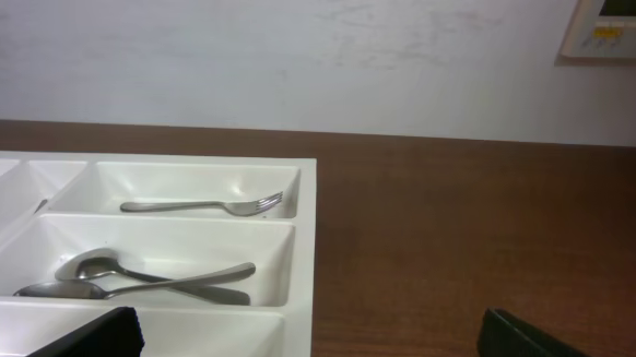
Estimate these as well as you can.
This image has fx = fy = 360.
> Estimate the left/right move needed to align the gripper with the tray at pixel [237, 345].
That's 4.9 cm to the left.
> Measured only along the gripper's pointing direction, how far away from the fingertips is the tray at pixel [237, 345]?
Looks like 11.2 cm.
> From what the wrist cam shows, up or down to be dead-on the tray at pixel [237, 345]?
Down.
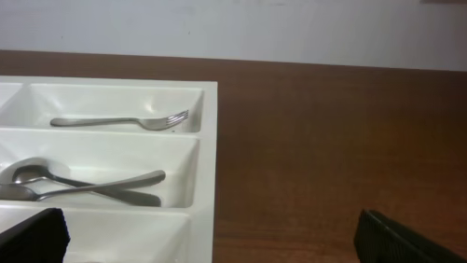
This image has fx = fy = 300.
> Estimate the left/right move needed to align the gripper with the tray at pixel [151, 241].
That's 4.8 cm to the left.
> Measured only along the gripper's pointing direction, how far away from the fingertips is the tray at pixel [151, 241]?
Looks like 11.2 cm.
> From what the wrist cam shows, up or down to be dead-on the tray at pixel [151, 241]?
Down.
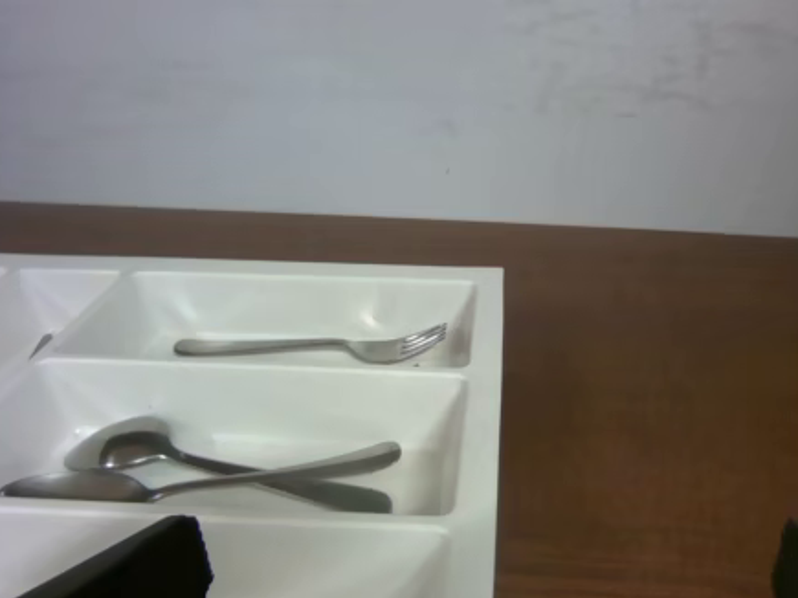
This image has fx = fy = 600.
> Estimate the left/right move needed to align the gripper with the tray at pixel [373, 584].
That's 4.8 cm to the left.
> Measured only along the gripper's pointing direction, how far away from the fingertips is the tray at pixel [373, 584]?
Looks like 11.1 cm.
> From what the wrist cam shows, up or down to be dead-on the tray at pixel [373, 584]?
Down.
